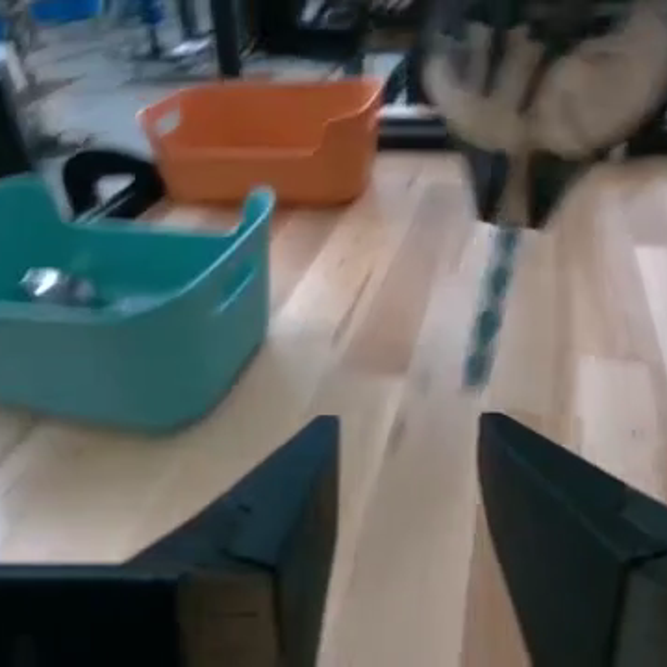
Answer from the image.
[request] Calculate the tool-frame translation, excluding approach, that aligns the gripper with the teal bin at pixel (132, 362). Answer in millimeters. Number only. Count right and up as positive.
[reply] [-109, -41]
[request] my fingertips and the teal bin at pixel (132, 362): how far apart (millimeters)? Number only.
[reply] 183
